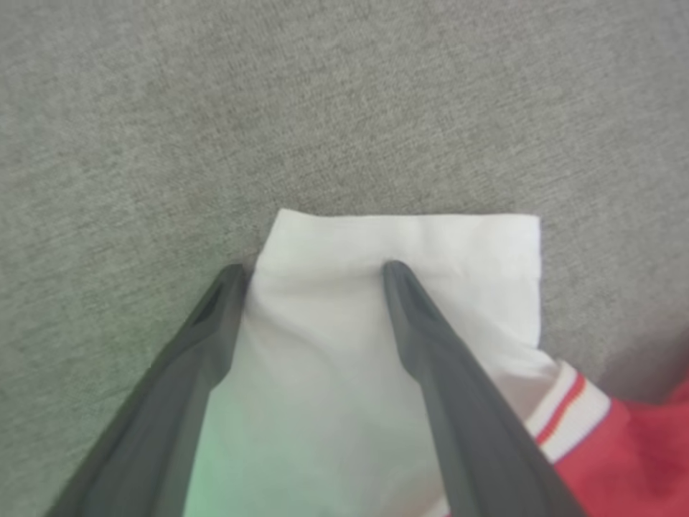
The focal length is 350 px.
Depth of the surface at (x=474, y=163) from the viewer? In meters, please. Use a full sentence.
The distance between the camera and the surface at (x=474, y=163) comes out to 0.109 metres.
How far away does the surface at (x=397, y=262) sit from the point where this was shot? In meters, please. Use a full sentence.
The surface at (x=397, y=262) sits 0.102 metres from the camera.
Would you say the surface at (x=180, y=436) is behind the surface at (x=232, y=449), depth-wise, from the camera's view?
No
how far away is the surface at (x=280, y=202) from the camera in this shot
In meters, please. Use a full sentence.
Along the camera's viewing axis, the surface at (x=280, y=202) is 0.102 metres out.
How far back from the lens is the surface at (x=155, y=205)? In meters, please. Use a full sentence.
From the viewpoint of this photo, the surface at (x=155, y=205) is 0.098 metres away.
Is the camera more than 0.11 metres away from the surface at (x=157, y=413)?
No
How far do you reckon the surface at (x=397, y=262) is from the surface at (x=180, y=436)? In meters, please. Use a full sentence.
The surface at (x=180, y=436) lies at a distance from the surface at (x=397, y=262) of about 0.067 metres.
